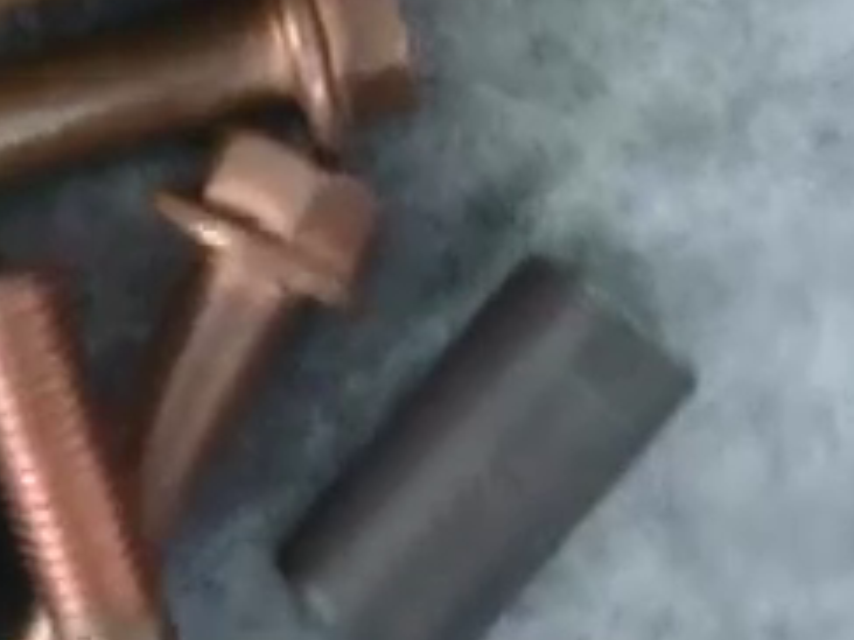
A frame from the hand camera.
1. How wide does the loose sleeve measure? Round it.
roughly 0.02 m
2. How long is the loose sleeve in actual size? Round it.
roughly 0.04 m
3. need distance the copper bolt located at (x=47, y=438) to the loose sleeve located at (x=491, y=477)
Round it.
roughly 0.04 m
